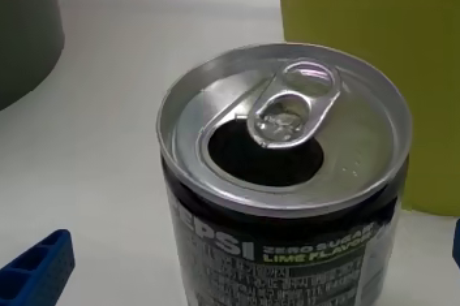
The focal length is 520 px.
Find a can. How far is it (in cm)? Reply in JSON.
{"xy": [284, 197], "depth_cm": 9.1}
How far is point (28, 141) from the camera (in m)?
0.253
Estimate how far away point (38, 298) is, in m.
0.115
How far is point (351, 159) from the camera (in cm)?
9.8
